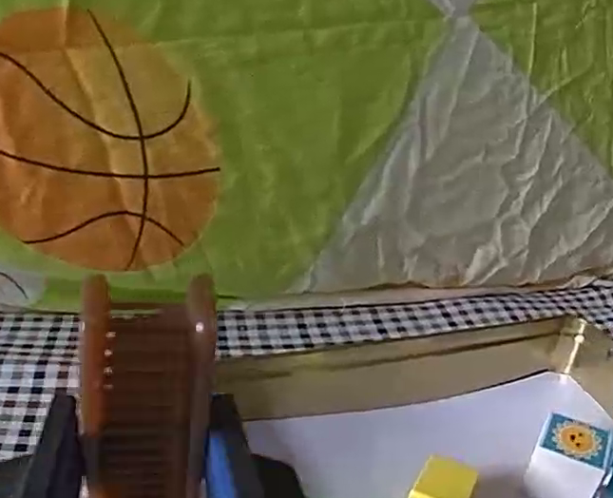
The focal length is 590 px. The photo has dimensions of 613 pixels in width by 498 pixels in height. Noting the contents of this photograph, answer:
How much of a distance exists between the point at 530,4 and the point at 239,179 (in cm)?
25.5

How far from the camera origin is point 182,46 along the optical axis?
1.005 ft

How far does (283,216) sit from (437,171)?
11.7 centimetres

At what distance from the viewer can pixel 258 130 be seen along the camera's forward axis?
0.341m

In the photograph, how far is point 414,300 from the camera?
444mm

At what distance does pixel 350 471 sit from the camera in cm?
27.0

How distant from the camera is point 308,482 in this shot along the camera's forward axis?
10.19 inches

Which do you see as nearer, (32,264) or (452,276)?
(32,264)

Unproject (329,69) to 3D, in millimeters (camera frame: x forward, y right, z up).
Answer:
(343, 18, 107)

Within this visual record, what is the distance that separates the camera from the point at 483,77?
15.19 inches

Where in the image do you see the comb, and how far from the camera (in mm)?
[144,435], 100 mm

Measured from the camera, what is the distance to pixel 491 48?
0.381m

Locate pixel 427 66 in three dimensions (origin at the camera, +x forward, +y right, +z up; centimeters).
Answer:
(36.7, 8.4, 11.8)

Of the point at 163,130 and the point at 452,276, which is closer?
the point at 163,130

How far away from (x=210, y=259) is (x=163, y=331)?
0.270 meters

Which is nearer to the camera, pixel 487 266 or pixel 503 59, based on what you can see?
pixel 503 59

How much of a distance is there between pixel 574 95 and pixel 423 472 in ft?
1.081

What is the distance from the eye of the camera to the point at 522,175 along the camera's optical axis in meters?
0.427
